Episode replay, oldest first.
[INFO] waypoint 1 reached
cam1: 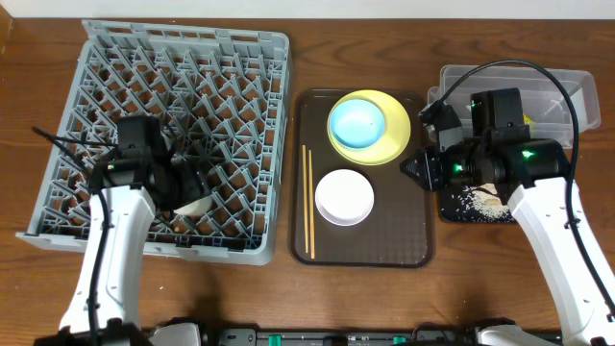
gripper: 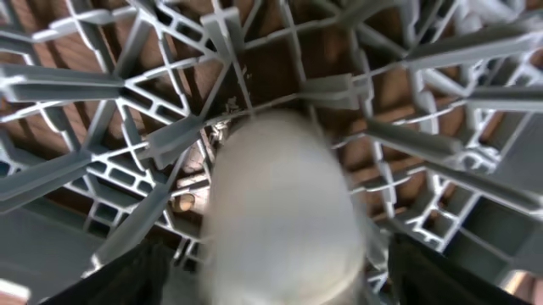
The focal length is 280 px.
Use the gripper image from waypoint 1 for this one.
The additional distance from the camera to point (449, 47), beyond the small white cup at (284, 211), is 0.044 m.
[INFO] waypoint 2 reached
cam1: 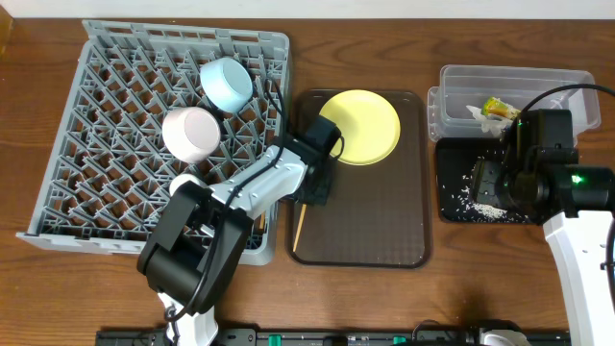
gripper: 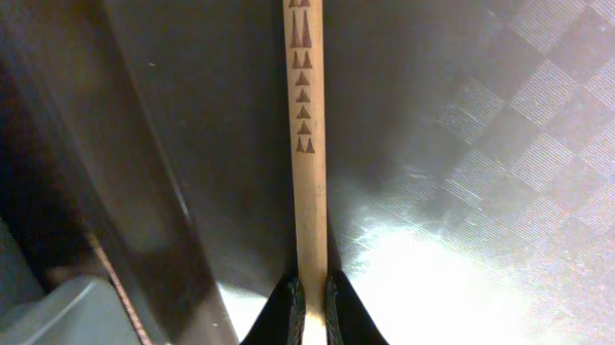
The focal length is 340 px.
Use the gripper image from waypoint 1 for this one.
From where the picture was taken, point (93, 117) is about 0.165 m away.
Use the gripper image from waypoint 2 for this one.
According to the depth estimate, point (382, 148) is 0.080 m from the camera.
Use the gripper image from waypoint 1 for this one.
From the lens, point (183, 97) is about 0.167 m away.
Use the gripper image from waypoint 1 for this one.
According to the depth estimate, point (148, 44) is 0.166 m from the camera.
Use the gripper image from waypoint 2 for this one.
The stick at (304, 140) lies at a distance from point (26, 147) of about 0.063 m.
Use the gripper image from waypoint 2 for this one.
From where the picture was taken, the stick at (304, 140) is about 0.077 m away.
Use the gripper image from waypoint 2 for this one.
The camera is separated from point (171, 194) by 0.081 m.
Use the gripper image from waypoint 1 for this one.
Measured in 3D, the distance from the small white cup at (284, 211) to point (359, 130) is 0.113 m.
